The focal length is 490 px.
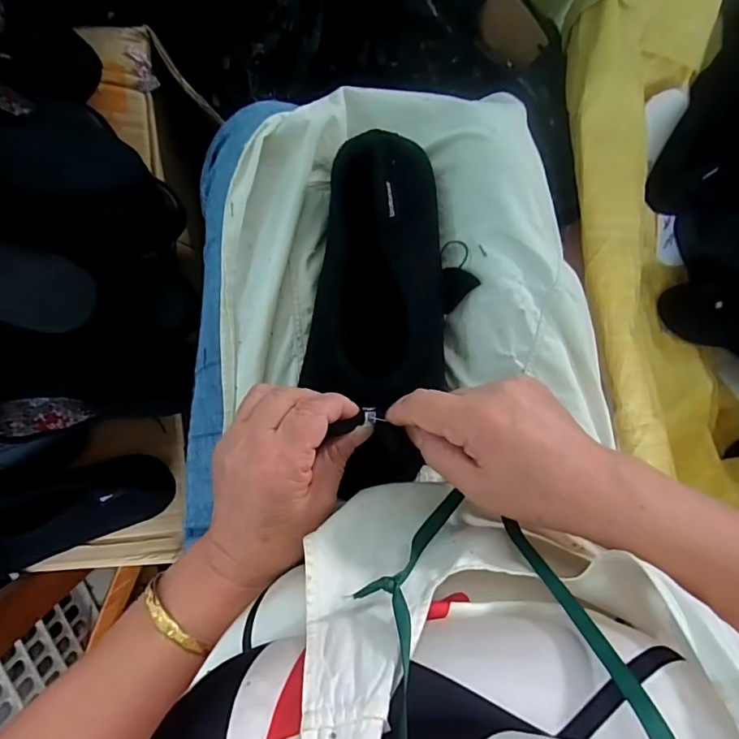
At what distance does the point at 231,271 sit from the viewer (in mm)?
352

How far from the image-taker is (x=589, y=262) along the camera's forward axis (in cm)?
58.0

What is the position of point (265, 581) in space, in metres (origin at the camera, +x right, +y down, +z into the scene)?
(-0.059, 0.120, 0.280)

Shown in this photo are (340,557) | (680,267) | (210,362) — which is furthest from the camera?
(680,267)

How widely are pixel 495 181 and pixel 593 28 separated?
13.49 inches

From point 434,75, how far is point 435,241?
0.443 metres

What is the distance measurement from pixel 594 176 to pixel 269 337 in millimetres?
432

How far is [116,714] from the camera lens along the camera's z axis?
25.4cm

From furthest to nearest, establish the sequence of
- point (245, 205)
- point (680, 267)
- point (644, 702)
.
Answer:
point (680, 267) → point (245, 205) → point (644, 702)

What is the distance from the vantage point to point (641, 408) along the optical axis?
0.597m

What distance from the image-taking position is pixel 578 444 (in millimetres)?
270

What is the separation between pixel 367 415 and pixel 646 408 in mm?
434

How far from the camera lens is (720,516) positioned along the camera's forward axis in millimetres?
268

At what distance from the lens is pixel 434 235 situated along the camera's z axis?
1.177 feet

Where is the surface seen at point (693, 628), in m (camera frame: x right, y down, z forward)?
(0.135, 0.108, 0.206)

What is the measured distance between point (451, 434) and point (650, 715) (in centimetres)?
14.3

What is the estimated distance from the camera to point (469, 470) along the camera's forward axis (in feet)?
0.916

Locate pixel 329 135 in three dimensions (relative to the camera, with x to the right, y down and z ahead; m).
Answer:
(-0.029, -0.169, 0.356)

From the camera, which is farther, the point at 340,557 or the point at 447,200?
the point at 447,200

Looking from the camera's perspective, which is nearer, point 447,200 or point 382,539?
point 382,539

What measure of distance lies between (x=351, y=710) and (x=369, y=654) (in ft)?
0.089

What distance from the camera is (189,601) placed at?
0.276m

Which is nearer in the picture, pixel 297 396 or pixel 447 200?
pixel 297 396
